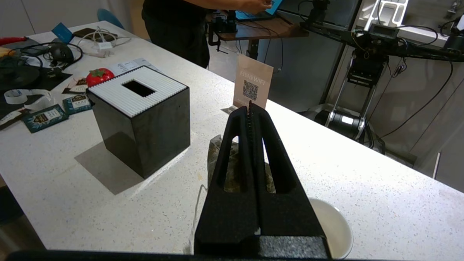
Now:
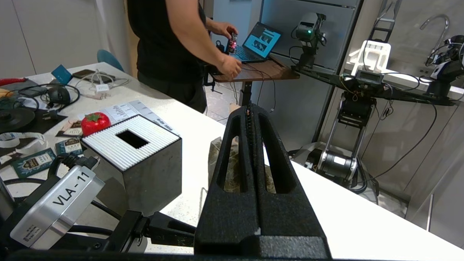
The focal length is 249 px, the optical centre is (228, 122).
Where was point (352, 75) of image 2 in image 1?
[365, 30]
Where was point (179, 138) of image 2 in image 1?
[186, 87]
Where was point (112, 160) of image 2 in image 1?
[119, 108]
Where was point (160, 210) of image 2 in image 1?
[169, 161]
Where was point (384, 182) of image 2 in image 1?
[390, 143]
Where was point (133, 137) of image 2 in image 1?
[139, 87]
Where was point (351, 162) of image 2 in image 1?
[359, 122]
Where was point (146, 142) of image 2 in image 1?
[153, 91]
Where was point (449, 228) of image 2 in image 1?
[454, 182]
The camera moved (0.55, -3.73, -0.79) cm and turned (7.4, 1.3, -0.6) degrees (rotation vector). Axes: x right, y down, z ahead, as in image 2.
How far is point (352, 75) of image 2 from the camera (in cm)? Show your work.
In image 1: (365, 30)
Lens distortion: small
With the camera's turn undone = (365, 30) rotated by (-7.4, -1.3, 0.6) degrees = (354, 67)
Shift in y = 67 − 75 = -8 px, too small to triangulate
Depth ≈ 126.7 cm
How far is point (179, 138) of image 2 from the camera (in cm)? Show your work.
In image 1: (186, 87)
Lens distortion: small
With the camera's turn undone = (186, 87) rotated by (-7.4, -1.3, 0.6) degrees = (181, 119)
Shift in y = 119 − 138 = -19 px
Pixels from centre = 119 − 122 = -3 px
Depth = (focal length × move down − pixels from centre × move ahead) ÷ shift = (249 × (-3.73) − (-3) × (-0.79)) ÷ (-19) = (-928.77 − 2.37) ÷ (-19) = -931.14 ÷ (-19) = 49.0 cm
